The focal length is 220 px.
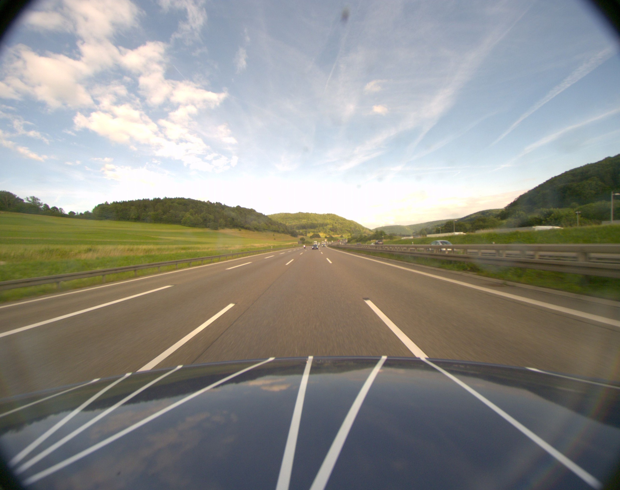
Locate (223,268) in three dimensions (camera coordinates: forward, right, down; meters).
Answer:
(16.75, -6.76, 1.64)

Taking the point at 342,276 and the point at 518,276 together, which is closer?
the point at 518,276

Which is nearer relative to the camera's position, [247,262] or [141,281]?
[141,281]

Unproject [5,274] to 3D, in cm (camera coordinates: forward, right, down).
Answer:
(1233, -1729, 152)

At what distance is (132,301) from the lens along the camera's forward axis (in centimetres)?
725

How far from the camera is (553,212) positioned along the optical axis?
66369 millimetres

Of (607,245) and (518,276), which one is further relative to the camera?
(607,245)

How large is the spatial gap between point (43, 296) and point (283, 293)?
32.3 feet

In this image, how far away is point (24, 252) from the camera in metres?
25.7

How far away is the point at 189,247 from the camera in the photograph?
5181cm

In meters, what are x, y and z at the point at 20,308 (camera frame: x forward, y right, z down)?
(7.18, -9.60, 2.01)

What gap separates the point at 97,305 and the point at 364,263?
1514cm

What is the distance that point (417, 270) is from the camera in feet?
39.7

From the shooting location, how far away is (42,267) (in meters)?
14.4

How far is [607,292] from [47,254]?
43318 millimetres

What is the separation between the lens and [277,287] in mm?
8551

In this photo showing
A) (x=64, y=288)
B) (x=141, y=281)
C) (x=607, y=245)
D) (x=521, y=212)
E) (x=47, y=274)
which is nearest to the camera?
(x=64, y=288)

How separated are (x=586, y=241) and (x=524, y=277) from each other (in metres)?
25.6

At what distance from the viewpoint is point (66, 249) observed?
2939 cm

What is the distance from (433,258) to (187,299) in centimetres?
1186

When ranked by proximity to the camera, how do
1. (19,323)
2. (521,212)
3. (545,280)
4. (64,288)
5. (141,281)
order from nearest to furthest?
(19,323) → (545,280) → (64,288) → (141,281) → (521,212)

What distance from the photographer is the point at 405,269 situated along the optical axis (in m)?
12.9

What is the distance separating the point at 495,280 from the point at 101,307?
13161 millimetres
